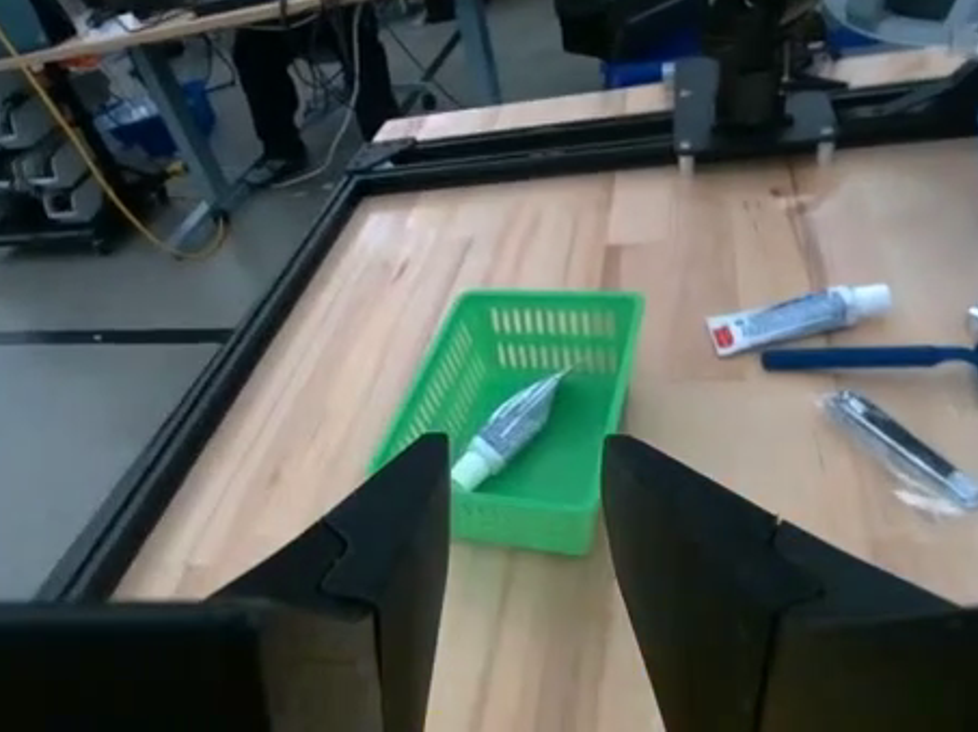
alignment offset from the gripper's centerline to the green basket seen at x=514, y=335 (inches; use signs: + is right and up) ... (1, -3)
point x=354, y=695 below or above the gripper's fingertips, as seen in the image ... below
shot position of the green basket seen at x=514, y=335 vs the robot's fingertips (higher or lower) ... higher
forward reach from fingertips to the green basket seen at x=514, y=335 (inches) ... 12
